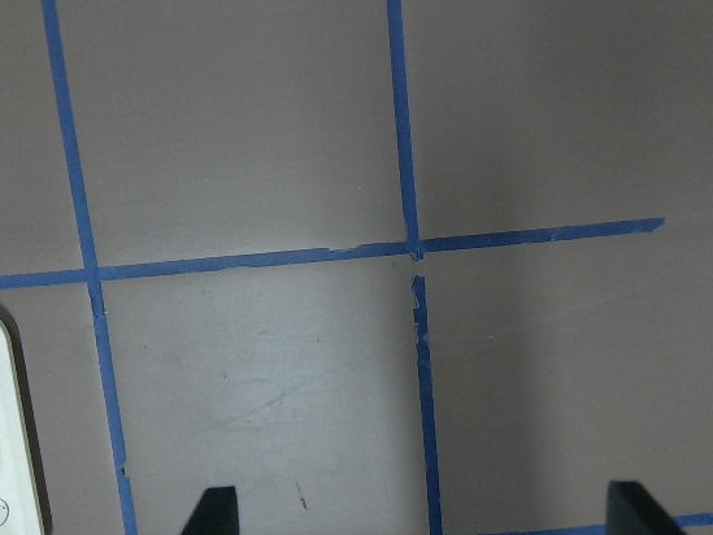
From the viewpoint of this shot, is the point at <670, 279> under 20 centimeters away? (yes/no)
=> No.
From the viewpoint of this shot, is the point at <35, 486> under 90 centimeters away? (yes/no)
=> Yes.
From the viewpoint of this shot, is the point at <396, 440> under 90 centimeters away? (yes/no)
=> Yes.
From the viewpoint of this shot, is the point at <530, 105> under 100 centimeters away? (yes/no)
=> Yes.
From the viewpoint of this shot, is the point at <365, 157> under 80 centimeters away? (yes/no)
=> Yes.
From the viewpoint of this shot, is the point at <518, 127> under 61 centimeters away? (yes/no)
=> Yes.
